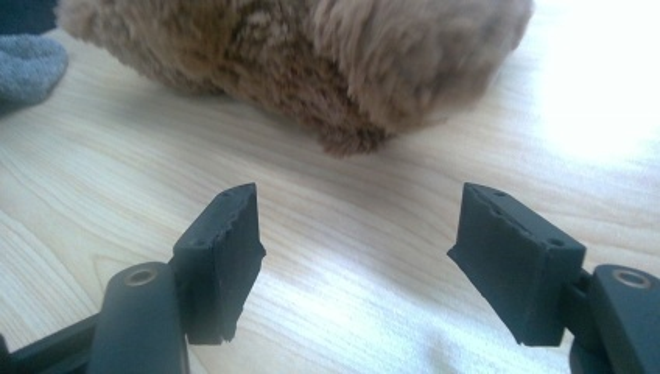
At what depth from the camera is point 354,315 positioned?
14.3cm

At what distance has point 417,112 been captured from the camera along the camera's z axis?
0.155 metres

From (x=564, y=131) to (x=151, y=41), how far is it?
255 mm

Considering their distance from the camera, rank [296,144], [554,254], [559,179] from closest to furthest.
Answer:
[554,254] < [559,179] < [296,144]

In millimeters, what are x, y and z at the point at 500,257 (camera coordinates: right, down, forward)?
(41, 17, 81)

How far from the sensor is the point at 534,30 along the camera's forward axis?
0.285 metres

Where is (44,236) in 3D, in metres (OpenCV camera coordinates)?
(-0.169, 0.029, 0.199)

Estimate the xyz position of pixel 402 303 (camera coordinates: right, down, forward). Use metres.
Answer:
(0.031, 0.050, 0.144)

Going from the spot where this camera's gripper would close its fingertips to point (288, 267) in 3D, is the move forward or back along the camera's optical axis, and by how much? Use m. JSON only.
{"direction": "forward", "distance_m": 0.050}

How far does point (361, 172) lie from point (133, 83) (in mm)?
255

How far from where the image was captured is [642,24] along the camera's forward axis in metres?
0.268

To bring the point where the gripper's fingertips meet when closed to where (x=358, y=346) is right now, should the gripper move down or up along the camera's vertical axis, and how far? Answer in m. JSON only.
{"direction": "down", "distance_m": 0.057}

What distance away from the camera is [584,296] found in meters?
0.064

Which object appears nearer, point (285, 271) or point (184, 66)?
point (285, 271)

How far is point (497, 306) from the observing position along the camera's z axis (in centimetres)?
8.3

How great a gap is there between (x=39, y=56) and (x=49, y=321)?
1.095 ft

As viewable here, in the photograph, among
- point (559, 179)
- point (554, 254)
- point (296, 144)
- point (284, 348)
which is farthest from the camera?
point (296, 144)

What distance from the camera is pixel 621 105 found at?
210 mm

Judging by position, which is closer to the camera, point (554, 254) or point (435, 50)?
point (554, 254)

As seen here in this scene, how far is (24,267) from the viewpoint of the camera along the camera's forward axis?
18.5 centimetres

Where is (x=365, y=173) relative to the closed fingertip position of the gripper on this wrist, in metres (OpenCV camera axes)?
(0.012, -0.014, 0.087)

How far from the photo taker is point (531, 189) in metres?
0.176

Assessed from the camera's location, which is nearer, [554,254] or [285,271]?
[554,254]

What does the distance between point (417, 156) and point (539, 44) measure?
164 mm

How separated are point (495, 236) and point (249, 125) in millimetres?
200

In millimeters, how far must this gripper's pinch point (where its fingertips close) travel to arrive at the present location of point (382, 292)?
56
